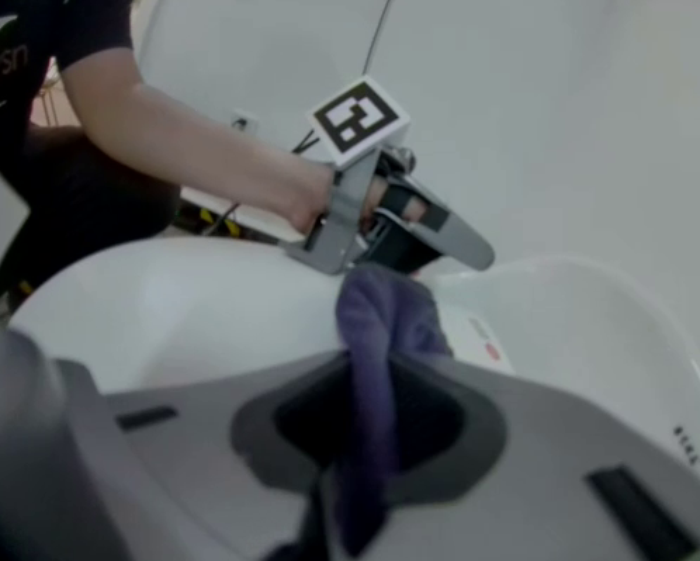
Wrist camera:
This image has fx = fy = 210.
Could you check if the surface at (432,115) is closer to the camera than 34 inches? Yep.
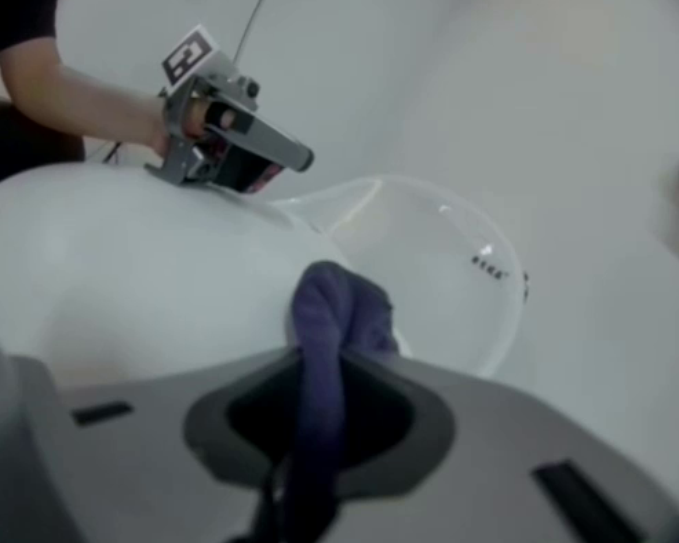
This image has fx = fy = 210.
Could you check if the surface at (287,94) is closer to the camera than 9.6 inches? Nope.
